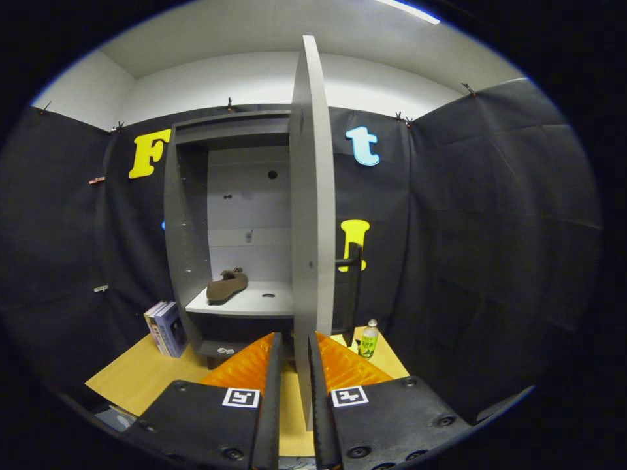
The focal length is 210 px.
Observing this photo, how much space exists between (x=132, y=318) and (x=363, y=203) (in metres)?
1.565

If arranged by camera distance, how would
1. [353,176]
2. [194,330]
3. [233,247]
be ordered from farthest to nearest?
1. [353,176]
2. [233,247]
3. [194,330]

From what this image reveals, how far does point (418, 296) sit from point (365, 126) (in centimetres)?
114.0

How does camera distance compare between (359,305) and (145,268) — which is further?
(359,305)

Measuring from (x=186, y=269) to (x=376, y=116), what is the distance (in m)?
1.335

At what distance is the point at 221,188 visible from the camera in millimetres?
783

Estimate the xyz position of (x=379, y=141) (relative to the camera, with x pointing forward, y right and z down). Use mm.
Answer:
(1087, 387, -619)

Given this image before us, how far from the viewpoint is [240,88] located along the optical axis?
92.1cm

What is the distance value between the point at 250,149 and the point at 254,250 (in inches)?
18.82

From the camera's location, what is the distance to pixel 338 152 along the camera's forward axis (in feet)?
3.461

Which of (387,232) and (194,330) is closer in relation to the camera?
(194,330)

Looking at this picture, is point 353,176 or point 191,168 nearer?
point 191,168

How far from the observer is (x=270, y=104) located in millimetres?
949

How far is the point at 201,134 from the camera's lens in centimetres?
49.3

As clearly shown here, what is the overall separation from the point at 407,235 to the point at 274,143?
0.911 meters

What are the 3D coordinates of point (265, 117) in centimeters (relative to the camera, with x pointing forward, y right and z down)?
(51.0, -12.7, -38.3)

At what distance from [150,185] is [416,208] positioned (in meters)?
1.470

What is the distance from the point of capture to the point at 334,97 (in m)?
1.032

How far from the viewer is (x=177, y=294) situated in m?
0.511

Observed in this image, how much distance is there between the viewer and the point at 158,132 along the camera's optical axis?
0.837m

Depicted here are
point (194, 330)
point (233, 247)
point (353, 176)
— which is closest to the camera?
point (194, 330)

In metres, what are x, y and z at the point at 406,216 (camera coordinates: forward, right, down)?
(1.155, 0.539, -0.127)

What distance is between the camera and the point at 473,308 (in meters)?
0.708
